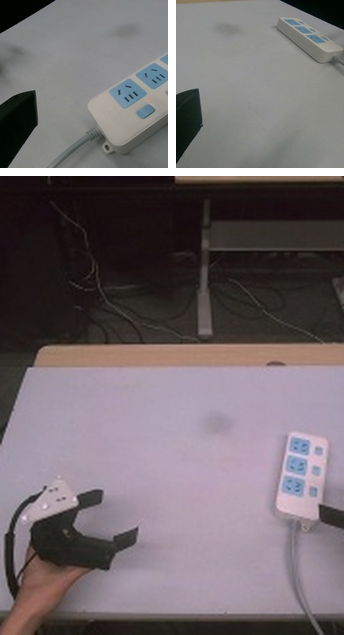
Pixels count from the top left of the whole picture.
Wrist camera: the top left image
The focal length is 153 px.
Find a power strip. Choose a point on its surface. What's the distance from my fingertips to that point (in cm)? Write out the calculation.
Where the fingertips would meet: pixel (106, 92), depth ≈ 11.2 cm
Power strip: pixel (159, 94), depth ≈ 17.3 cm
Forward = object depth - fingertip depth = 17.3 - 11.2 = 6.1 cm
Right of the fingertips ≈ 6.6 cm
Down from the fingertips ≈ 0.6 cm
Total distance = √(forward² + right² + down²) = √(6.1² + 6.6² + 0.6²) = 9.0 cm
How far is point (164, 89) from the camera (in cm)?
17.6
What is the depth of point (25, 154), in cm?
20.1
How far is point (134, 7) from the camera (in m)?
0.38
